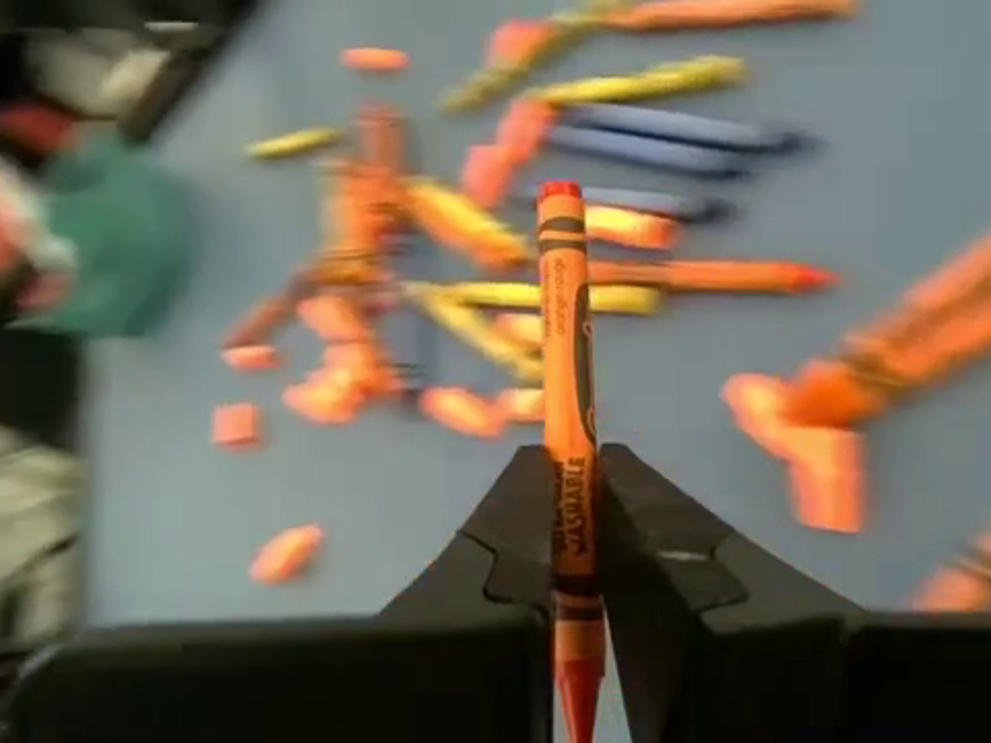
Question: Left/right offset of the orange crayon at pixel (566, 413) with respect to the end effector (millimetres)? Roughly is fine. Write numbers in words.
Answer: two millimetres left

